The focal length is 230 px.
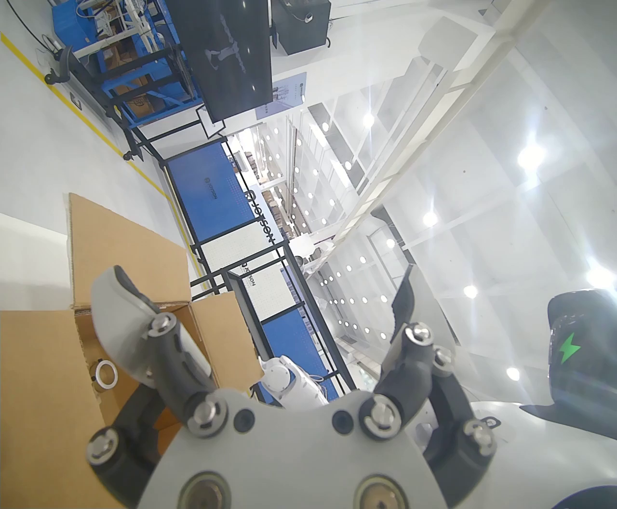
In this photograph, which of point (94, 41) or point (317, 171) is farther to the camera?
point (317, 171)

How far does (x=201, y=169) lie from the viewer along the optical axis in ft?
11.18

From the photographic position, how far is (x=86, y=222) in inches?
9.40

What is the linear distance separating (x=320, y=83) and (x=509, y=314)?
531.0cm

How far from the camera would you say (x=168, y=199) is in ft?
10.19

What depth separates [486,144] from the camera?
12.535 ft

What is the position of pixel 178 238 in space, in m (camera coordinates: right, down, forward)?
(-1.474, -0.251, 2.888)

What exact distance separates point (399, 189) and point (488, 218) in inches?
75.39

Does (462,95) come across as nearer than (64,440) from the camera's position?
No

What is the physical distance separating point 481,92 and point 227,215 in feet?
15.72

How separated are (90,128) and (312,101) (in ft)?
10.43

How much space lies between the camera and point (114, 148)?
2.11 meters

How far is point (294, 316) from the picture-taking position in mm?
3172

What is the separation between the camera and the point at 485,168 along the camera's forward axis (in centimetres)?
388.8

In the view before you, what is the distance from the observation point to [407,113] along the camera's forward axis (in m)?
4.25

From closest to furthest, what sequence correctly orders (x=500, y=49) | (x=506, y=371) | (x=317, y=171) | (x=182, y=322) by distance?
(x=182, y=322), (x=500, y=49), (x=506, y=371), (x=317, y=171)

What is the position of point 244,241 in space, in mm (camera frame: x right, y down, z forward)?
(-706, -238, 3249)

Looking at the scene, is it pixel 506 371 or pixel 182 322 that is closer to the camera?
pixel 182 322

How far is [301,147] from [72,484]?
6.75 meters

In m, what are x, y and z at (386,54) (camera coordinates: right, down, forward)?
(1.443, -3.214, 3.445)

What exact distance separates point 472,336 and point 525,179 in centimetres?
322.1

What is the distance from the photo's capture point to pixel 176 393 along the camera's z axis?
6.6 cm

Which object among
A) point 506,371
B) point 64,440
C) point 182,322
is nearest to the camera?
point 64,440
